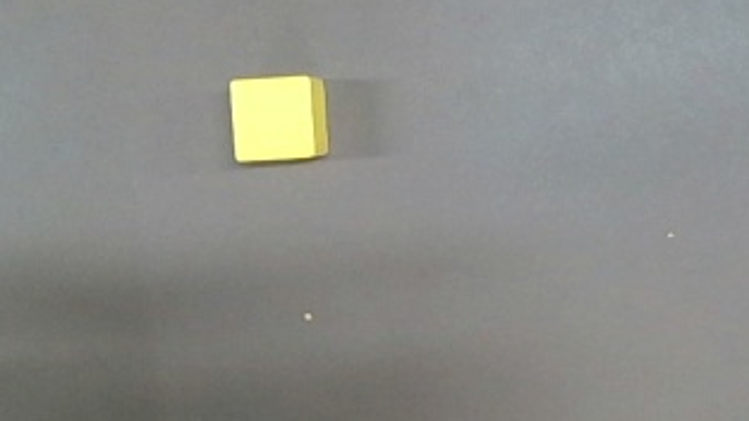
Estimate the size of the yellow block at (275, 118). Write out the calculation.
Real size ≈ 5.6 cm
Edge pixels: (232, 122), (325, 115)
Apparent size = √((325 − 232)² + (122 − 115)²) = 93 px
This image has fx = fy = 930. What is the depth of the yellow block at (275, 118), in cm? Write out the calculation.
Depth = focal length × real size ÷ apparent size = 930 × 5.6 ÷ 93 = 56.0 cm
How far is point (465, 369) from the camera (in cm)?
62.2
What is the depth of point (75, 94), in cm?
61.2
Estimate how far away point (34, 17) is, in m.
0.608
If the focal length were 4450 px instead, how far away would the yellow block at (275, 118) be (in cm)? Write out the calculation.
Depth = focal length × real size ÷ apparent size = 4450 × 5.6 ÷ 93 = 268.0 cm
